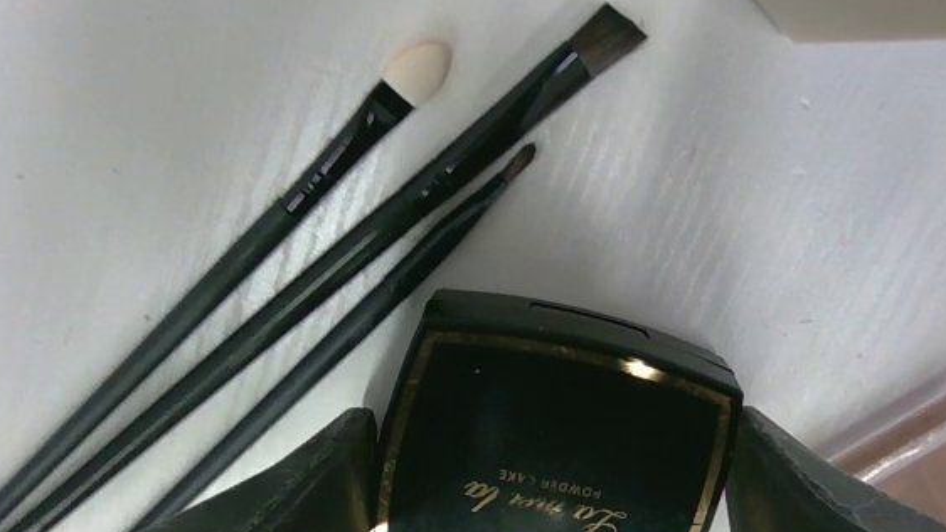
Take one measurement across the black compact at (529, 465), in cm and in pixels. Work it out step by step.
Physical size ≈ 6.6 cm
Opposite edges: (383, 429), (713, 511)
Size in pixels = √((713 − 383)² + (511 − 429)²) = 340 px
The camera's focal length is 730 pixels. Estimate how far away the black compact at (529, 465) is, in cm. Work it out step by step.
Distance from the camera = focal length × physical size / size in pixels = 730 × 6.6 / 340 = 14.2 cm
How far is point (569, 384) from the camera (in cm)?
13.3
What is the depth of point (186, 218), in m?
0.136
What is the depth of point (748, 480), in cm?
12.3
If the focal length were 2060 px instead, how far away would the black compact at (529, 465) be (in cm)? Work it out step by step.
Distance from the camera = focal length × physical size / size in pixels = 2060 × 6.6 / 340 = 40.0 cm
